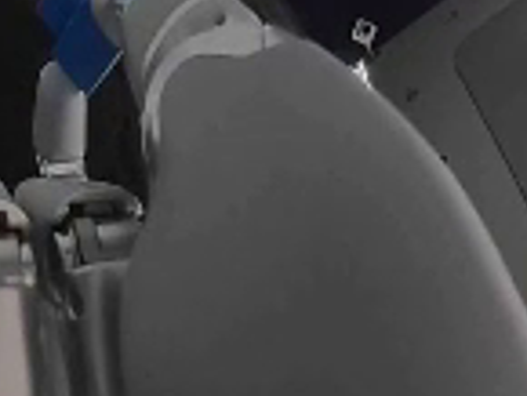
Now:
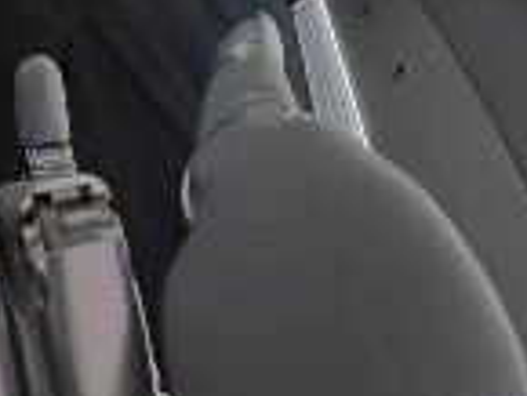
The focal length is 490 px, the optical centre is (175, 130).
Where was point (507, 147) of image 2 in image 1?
out of view
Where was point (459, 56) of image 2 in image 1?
[507, 153]
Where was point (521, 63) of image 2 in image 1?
out of view
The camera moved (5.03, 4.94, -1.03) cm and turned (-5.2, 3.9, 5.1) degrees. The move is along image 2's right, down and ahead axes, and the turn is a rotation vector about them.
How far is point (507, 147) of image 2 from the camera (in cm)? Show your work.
In image 1: out of view, so can't triangulate
Depth by eye ≈ 148.1 cm
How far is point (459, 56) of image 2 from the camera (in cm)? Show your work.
In image 1: (507, 153)
Lens distortion: too large to triangulate
Depth by eye ≈ 188.2 cm
